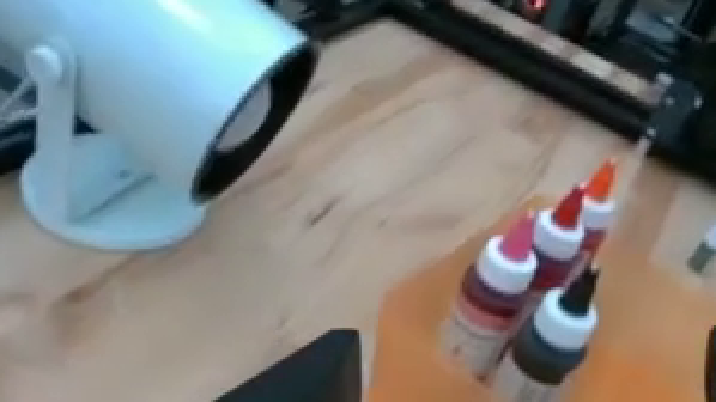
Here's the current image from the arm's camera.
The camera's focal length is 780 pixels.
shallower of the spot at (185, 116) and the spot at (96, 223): spot at (185, 116)
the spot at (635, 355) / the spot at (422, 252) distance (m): 0.159
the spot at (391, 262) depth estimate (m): 0.512
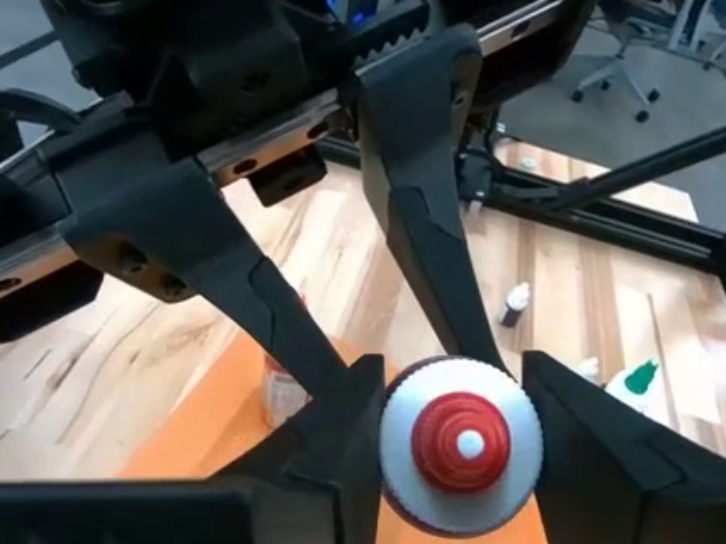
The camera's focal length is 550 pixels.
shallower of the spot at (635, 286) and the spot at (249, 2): spot at (249, 2)
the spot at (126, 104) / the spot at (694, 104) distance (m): 4.144
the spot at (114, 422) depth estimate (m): 0.384
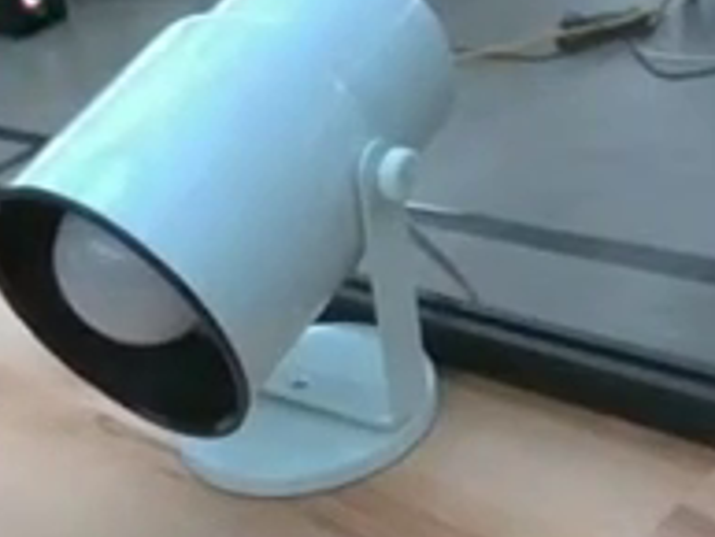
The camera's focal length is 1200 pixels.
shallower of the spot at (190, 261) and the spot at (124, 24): spot at (190, 261)
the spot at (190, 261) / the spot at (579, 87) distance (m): 2.898
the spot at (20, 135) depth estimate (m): 3.269
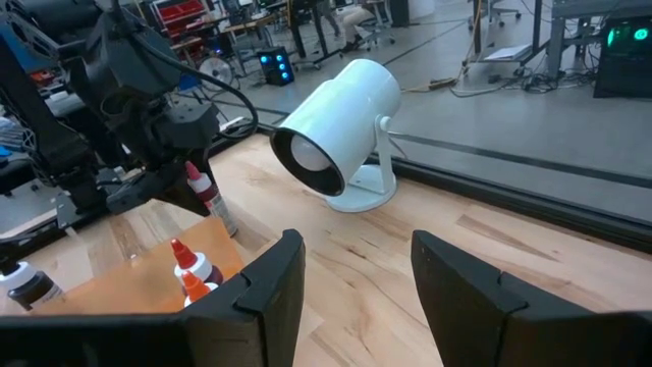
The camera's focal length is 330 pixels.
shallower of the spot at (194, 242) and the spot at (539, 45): spot at (194, 242)
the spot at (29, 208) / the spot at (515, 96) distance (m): 3.006
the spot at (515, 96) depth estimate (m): 2.627
